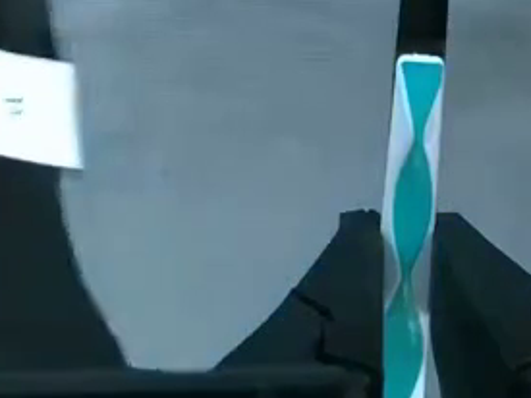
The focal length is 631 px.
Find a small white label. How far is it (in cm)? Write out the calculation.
Position in the image: (14, 105)
Edges: (4, 157), (25, 55)
Span in the image = sqrt((25 - 4)**2 + (157 - 55)**2) = 104 px
Real span ~ 2.6 cm
Distance from the camera = focal length * real span / span in the image = 631 * 2.6 / 104 = 15.8 cm
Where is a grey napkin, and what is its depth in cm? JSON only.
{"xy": [226, 47], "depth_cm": 14.1}
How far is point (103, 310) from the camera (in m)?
0.175
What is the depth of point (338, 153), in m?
0.143
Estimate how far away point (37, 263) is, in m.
0.198
